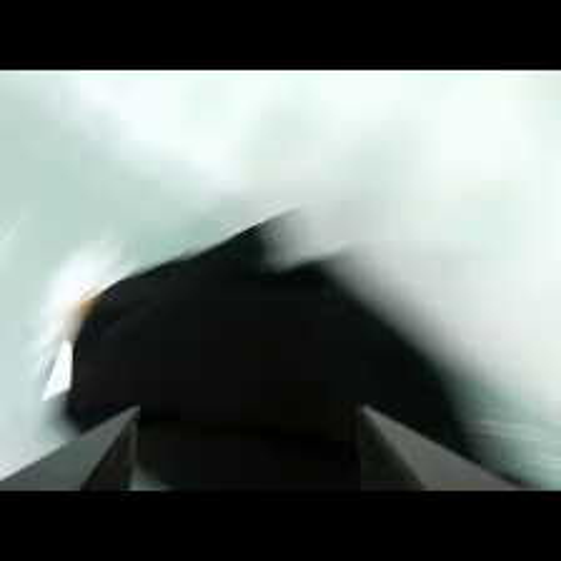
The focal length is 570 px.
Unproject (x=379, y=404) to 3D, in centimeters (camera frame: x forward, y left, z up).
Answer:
(34.1, -8.1, -5.5)

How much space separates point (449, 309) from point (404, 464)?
190mm

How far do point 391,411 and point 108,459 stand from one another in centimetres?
21.7

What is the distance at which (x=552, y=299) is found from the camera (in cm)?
29.5

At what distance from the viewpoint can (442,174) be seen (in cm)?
32.5

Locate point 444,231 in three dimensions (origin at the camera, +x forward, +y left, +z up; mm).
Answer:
(324, -113, 45)

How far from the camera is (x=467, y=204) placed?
317mm

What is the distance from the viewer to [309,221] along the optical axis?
1.226 feet

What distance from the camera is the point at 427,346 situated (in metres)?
0.333

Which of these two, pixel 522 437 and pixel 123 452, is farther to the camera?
pixel 522 437

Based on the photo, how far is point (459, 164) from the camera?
31.9 cm

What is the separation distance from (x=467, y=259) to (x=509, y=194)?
0.040 meters

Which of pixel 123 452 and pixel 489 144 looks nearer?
pixel 123 452

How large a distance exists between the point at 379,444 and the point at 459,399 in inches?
6.74

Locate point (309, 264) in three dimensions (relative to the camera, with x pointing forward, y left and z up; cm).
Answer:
(37.4, -4.3, 3.1)

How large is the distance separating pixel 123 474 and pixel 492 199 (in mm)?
243

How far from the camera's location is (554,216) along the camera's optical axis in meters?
0.294

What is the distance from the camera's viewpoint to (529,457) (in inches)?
12.02

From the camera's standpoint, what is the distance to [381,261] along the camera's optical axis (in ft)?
1.135

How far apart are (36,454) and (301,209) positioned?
34.9 centimetres
